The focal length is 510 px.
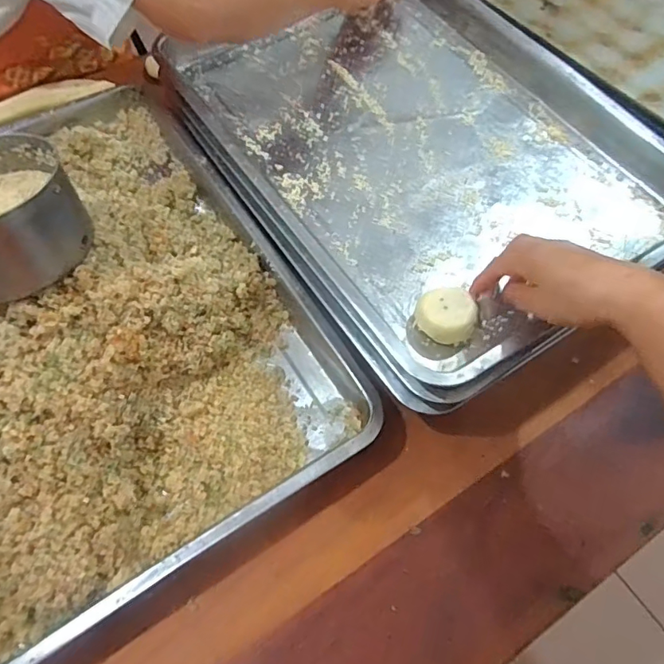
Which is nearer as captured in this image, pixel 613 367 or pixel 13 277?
pixel 13 277

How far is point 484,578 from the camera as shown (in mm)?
428

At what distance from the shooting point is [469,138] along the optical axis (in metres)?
0.600

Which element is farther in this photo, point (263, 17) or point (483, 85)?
point (483, 85)

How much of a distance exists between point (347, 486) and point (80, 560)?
225 mm

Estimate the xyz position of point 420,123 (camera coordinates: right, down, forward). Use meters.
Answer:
(0.108, -0.253, 0.613)

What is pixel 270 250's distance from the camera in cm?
54.3

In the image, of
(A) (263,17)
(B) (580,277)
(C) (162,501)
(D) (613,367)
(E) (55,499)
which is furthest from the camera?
(A) (263,17)

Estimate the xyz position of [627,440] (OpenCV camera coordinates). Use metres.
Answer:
(0.285, 0.104, 0.487)

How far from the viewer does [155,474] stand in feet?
1.574

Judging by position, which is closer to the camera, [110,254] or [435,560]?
[435,560]

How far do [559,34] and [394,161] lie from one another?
0.491 metres

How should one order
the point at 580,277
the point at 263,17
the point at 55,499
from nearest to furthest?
1. the point at 580,277
2. the point at 55,499
3. the point at 263,17

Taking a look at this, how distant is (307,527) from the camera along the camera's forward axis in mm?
461

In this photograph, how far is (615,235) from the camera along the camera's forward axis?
52.7cm

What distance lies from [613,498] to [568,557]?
0.240ft

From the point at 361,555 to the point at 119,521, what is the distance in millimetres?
208

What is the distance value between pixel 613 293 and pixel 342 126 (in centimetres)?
39.7

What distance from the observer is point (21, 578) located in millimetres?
408

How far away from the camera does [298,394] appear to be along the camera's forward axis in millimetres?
513

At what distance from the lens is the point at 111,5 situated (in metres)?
0.511

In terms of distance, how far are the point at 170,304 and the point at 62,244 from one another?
0.346ft

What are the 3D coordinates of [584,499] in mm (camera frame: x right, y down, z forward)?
(231, 153, 463)
